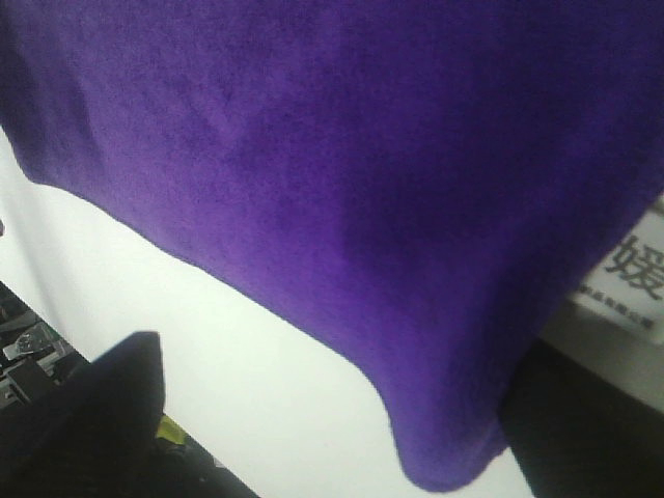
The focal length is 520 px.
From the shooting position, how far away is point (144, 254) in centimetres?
20.4

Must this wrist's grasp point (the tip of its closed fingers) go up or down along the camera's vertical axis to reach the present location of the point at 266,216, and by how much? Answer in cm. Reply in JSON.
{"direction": "up", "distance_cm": 3.5}

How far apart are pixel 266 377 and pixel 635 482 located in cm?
12.4

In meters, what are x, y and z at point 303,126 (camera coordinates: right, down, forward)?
(-0.006, -0.022, 0.106)

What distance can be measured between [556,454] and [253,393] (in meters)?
0.12

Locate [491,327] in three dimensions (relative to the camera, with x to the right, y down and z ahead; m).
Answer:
(0.030, 0.018, 0.098)

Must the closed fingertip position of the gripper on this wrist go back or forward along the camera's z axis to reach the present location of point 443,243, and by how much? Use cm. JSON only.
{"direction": "back", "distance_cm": 2.3}

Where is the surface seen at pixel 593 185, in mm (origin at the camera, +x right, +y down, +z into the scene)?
(40, -7, 79)

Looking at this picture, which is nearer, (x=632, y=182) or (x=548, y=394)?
(x=632, y=182)

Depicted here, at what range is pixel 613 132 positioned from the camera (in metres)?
0.07

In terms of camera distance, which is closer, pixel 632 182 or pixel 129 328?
pixel 632 182

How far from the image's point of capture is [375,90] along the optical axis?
9.2 centimetres

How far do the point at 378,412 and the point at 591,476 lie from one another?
0.07 metres

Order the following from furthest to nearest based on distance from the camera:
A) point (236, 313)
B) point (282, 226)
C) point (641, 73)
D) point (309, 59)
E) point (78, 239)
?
point (78, 239) → point (236, 313) → point (282, 226) → point (309, 59) → point (641, 73)

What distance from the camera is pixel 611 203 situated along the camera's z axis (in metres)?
0.08

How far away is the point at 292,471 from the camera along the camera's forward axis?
201mm

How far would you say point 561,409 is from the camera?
96 millimetres

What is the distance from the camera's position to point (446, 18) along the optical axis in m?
0.08

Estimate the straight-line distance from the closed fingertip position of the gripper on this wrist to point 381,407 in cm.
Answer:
3.0

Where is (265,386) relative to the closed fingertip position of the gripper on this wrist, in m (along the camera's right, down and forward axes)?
(-0.024, 0.023, 0.062)

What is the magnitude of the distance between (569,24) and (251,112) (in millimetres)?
66

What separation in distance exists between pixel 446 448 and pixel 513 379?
0.02m

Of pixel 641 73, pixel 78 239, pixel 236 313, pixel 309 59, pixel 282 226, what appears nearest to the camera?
pixel 641 73

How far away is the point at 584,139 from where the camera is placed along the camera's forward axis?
0.253 feet

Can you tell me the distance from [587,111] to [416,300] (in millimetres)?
49

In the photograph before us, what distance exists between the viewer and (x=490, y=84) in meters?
0.08

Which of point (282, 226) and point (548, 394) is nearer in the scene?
point (548, 394)
